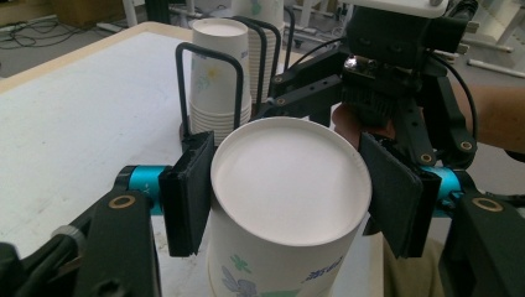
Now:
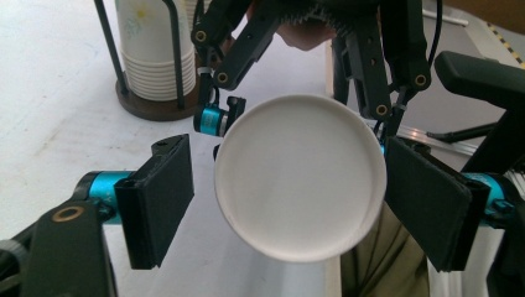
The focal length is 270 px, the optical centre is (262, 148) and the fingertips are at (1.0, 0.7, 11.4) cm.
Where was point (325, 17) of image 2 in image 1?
[372, 100]
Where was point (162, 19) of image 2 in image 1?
[229, 78]
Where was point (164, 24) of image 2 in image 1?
[230, 82]
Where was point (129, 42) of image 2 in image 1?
[197, 95]
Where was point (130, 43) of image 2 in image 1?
[198, 96]
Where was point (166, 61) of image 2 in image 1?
[227, 112]
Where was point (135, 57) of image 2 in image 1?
[201, 108]
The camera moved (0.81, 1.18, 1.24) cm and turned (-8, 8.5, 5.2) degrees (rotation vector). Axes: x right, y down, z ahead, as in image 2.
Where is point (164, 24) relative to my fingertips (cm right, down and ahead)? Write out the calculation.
Match in image 1: (230, 82)
Lens distortion: small, but there's too little parallax to triangulate reliably
Estimated depth ≈ 23.1 cm
Right of the camera ≈ -8.5 cm
Down from the camera ≈ -10.8 cm
From the fingertips = (right, down, depth) − fingertips = (-8.5, -10.8, 23.1) − (1.0, 0.7, 11.4) = (-9.5, -11.5, 11.7) cm
Is that point where the fingertips would close? no
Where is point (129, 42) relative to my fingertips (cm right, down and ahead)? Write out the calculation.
Match in image 1: (197, 95)
Lens distortion: small
With the camera's turn undone = (197, 95) rotated by (8, -8.5, -5.2) degrees = (142, 59)
Parallax in y = 59 − 42 = 17 px
Pixels from centre = 59 − 148 = -89 px
Depth = (focal length × move down − pixels from centre × move ahead) ÷ parallax = (270 × 1.18 − (-89) × 1.24) ÷ 17 = (318.6 − (-110.36)) ÷ 17 = 428.96 ÷ 17 = 25.2 cm
Right of the camera ≈ -12.6 cm
Down from the camera ≈ -10.0 cm
From the fingertips = (right, down, depth) − fingertips = (-12.6, -10.0, 25.2) − (1.0, 0.7, 11.4) = (-13.6, -10.7, 13.8) cm
Is that point where the fingertips would close? no
